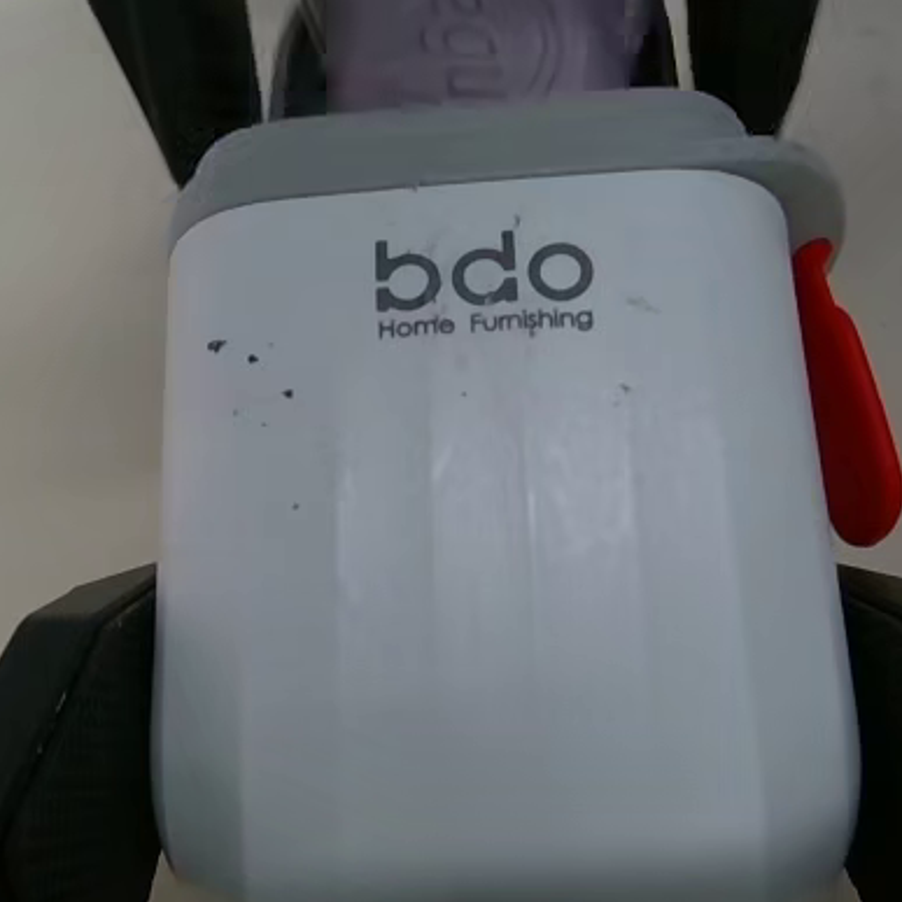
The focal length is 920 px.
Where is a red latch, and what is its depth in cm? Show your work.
Position in the image: (858, 455)
Endpoints: (823, 242), (874, 543)
Apparent span = sqrt((874 - 823)^2 + (543 - 242)^2) = 305 px
True span: about 3.2 cm
Depth = focal length * true span / apparent span = 920 * 3.2 / 305 = 9.7 cm
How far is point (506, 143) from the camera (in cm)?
8.3
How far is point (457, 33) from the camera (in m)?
0.104
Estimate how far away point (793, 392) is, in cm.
8.1
